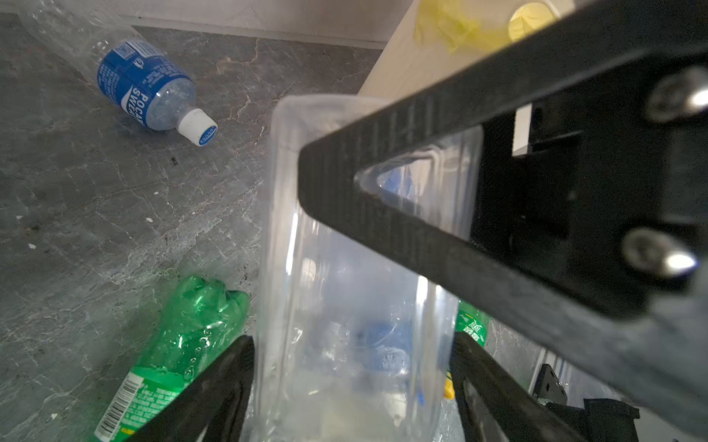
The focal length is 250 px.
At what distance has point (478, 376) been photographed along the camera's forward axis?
72 millimetres

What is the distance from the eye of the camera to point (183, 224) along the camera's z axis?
25.0cm

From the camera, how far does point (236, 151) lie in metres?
0.31

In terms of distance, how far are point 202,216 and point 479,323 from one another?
0.37 m

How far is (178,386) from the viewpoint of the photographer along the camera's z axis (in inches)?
6.49

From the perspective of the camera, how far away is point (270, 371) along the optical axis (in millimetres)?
96

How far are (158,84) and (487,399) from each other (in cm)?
30.8

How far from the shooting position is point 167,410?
0.202 feet

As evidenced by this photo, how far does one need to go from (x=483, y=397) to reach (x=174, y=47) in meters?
0.43

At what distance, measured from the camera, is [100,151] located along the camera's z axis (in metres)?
0.23

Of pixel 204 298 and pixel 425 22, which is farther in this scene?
pixel 425 22

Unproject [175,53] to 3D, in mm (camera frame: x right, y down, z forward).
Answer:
(-224, -183, 310)

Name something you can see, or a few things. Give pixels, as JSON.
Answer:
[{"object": "see-through plastic bottle", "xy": [345, 268]}]

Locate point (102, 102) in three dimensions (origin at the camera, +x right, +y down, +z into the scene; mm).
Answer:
(-255, -100, 250)

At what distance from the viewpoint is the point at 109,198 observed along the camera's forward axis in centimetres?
22.7

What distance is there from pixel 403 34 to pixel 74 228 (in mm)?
384

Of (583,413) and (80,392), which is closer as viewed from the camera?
(80,392)

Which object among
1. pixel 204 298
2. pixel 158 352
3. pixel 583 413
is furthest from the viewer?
pixel 583 413
